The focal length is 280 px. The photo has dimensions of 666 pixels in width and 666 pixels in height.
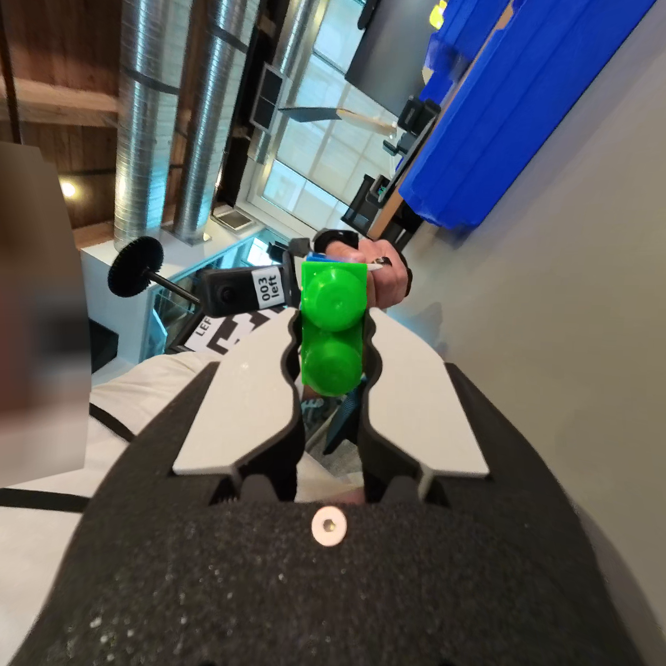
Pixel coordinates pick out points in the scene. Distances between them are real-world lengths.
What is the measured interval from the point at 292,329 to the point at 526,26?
0.382m

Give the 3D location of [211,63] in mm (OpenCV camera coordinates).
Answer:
(-1133, -2507, 2597)

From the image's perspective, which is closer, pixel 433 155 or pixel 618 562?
pixel 618 562

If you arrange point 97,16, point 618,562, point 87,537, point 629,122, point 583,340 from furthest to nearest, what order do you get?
point 97,16 → point 629,122 → point 583,340 → point 618,562 → point 87,537

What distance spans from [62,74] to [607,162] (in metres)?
3.538

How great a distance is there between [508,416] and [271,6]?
5.395 metres

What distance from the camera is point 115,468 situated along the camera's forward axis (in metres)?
0.062

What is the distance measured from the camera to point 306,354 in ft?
0.435

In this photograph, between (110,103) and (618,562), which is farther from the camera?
(110,103)

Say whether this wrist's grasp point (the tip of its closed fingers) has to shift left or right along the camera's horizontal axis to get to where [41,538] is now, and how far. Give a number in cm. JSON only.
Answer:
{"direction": "left", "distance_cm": 26.5}

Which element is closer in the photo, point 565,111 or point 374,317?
point 374,317

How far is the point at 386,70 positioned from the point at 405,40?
27.7 cm

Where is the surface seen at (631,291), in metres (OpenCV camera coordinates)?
(0.144, -0.020, 0.134)

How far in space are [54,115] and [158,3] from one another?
106.7 centimetres

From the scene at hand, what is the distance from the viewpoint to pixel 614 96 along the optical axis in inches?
9.28

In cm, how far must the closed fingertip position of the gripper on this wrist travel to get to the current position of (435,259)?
35.4

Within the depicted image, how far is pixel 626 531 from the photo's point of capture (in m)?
0.093

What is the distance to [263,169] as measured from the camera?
4837 millimetres

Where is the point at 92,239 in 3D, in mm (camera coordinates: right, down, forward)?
(-2530, -982, 2934)

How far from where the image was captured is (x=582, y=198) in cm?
20.4

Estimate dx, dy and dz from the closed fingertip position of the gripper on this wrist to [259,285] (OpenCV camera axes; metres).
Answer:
(-0.073, -0.038, 0.138)

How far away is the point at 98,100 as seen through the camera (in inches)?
92.46

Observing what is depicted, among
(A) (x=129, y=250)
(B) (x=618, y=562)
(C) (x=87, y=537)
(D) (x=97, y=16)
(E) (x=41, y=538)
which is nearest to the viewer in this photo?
(C) (x=87, y=537)

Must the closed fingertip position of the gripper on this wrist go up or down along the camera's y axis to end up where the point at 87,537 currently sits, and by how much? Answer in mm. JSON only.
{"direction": "down", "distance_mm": 47}

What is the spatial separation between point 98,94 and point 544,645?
3782 mm

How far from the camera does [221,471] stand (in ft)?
0.202

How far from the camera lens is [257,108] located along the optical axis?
12.224ft
